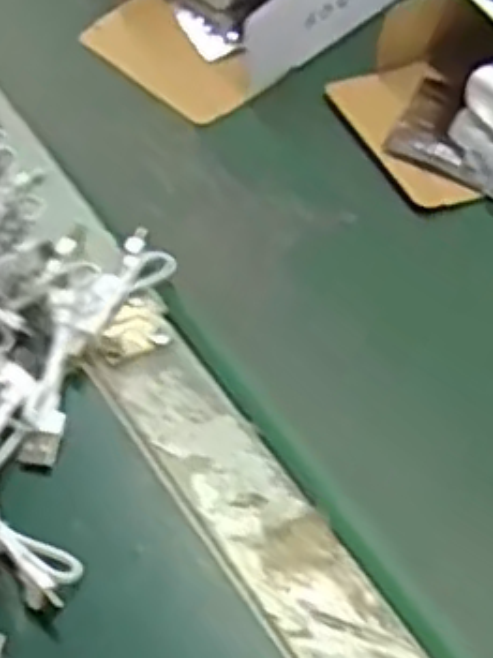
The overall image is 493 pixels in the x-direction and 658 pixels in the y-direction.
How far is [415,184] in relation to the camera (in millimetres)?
516

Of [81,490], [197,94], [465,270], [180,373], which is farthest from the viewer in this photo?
[197,94]

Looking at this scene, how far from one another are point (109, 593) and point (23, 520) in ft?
0.138

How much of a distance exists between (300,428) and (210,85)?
206 millimetres

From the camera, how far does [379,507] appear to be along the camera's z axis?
16.40 inches

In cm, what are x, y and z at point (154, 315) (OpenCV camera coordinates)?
(-3.8, -0.5, 46.1)

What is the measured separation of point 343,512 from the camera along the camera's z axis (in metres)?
0.411

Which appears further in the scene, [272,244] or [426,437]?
[272,244]

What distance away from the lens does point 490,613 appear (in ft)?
1.297

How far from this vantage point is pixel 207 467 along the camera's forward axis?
1.382 ft

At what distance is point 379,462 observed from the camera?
42.9 centimetres

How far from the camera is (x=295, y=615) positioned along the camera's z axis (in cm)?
38.6

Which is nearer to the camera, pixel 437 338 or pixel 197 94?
pixel 437 338

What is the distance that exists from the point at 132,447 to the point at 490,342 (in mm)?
160

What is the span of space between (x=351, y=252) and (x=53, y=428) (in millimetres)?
157

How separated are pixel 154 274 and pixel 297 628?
0.164m

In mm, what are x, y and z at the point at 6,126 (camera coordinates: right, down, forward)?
(-113, -95, 521)

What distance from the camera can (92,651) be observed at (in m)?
0.365

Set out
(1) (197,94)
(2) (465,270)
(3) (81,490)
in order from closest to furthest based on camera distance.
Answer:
(3) (81,490)
(2) (465,270)
(1) (197,94)

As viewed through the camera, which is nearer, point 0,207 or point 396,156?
point 0,207

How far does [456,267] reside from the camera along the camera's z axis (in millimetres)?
493

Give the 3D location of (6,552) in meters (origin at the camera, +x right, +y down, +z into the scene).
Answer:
(-0.082, 0.076, 0.375)

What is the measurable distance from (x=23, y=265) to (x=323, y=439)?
5.40 inches
